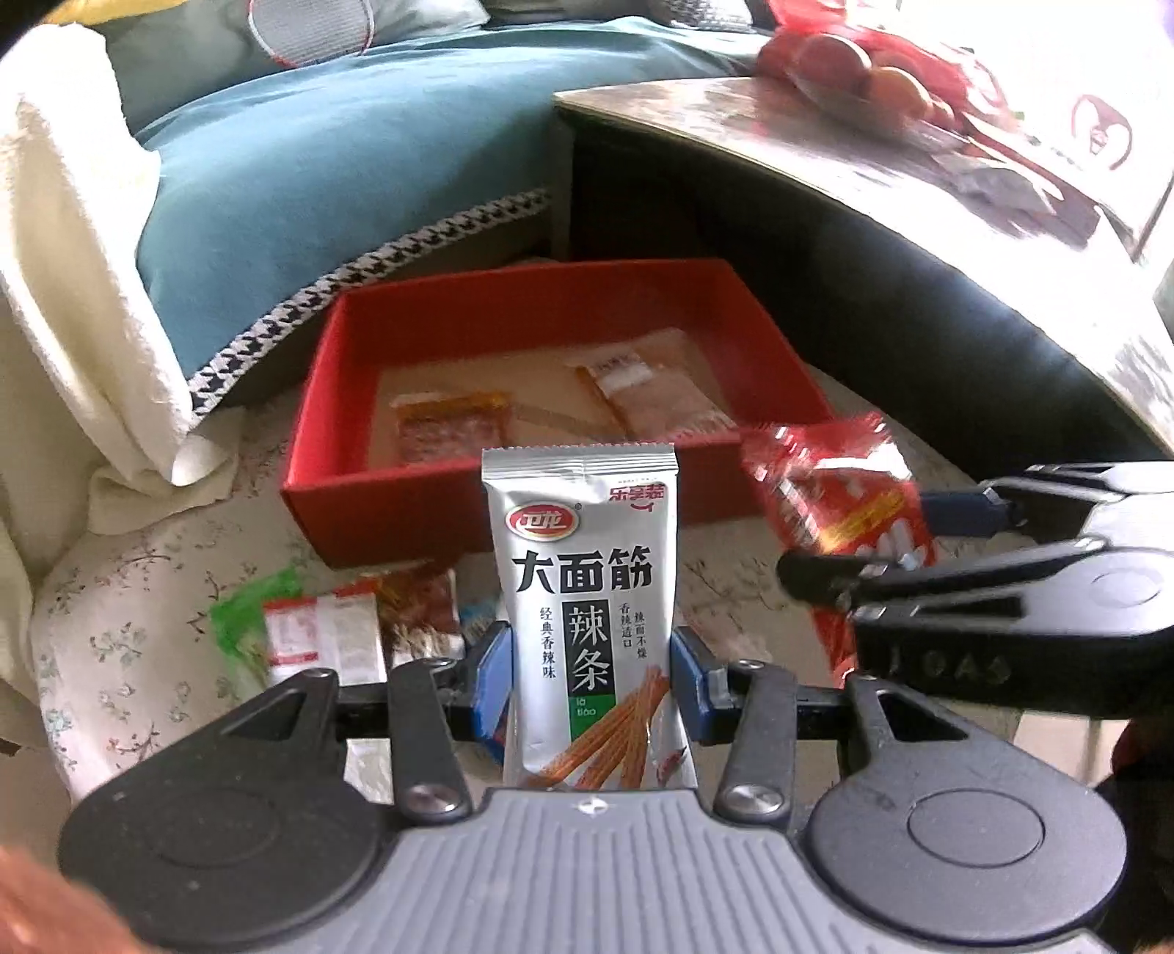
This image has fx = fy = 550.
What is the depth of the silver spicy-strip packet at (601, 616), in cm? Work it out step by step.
Physical size ≈ 4.6 cm
Edge pixels: (511, 622), (671, 613)
Apparent size = sqrt((671 - 511)^2 + (622 - 613)^2) = 160 px
Depth = focal length * physical size / apparent size = 550 * 4.6 / 160 = 15.8 cm
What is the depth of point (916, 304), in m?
0.296
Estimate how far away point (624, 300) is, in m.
0.379
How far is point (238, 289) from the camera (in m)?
0.262
